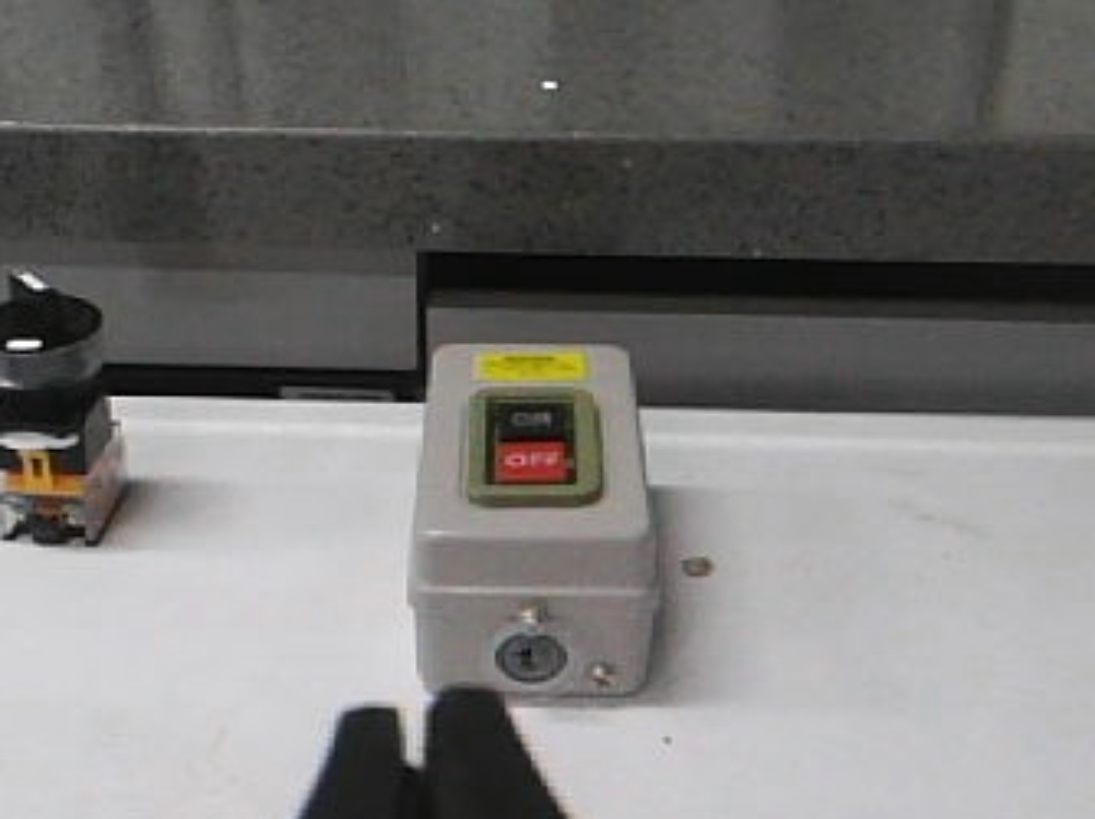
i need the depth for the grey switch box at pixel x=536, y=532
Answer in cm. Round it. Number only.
38
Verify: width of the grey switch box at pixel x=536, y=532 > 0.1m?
no
